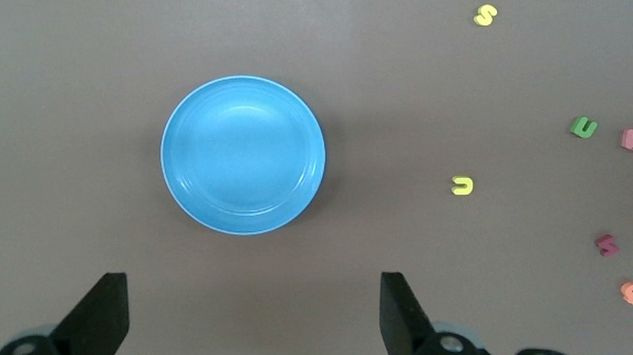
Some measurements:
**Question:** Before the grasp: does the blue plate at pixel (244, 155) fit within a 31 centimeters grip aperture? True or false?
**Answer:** True.

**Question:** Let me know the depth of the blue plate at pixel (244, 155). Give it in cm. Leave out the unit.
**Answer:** 53.8

